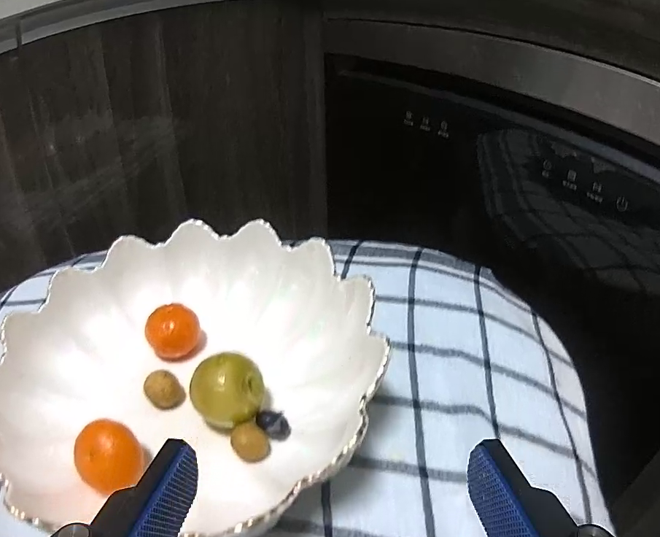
Prompt: How far is the point at (394, 268) to the point at (612, 319), in mm? Answer in a sentence.
Response: It's about 226 millimeters.

Prompt: How far is the point at (321, 463) to the point at (658, 503), in mm? Answer in a sentence.
Response: It's about 430 millimeters.

Prompt: How far is the point at (634, 189) to the point at (596, 212), in mm? Answer in a sentence.
Response: It's about 48 millimeters.

Prompt: Is the point at (612, 319) nearer to the point the photo was taken from than the point at (634, 189)? Yes or no?
Response: no

Prompt: closer to camera: the point at (658, 503) or the point at (292, 463)? Tell me briefly.
Response: The point at (292, 463).

Prompt: The point at (394, 268) or the point at (321, 463): which one is farther away from the camera? Answer in a sentence.
Response: That would be the point at (394, 268).

Prompt: How far away does the point at (596, 212) sit from the point where this was shot, in mm? Answer in a sentence.
Response: That's 361 millimeters.

